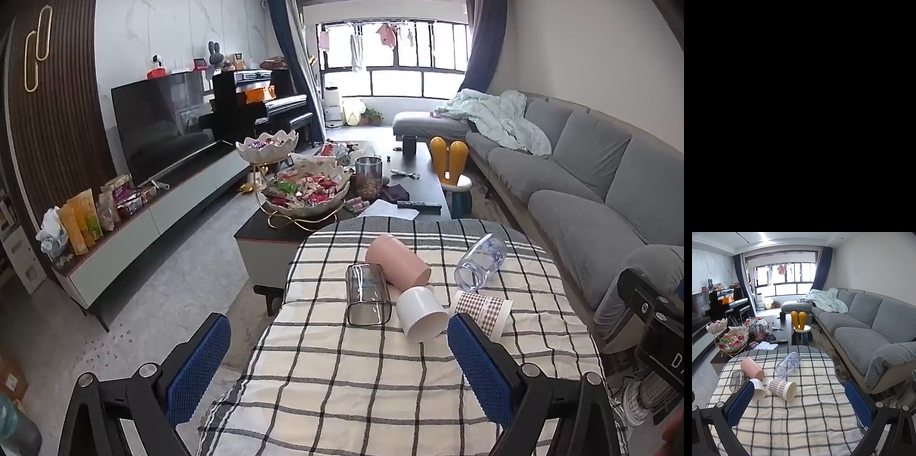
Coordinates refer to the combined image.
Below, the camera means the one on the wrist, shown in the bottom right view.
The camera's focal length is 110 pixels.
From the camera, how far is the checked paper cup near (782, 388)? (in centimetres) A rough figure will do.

33 cm

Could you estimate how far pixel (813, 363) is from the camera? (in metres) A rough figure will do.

0.53 m

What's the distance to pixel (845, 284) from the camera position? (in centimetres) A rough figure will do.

248 cm

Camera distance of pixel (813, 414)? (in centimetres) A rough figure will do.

30 cm

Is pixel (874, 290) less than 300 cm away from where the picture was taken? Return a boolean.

true

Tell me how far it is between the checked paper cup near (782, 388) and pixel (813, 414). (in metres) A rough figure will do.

0.13 m

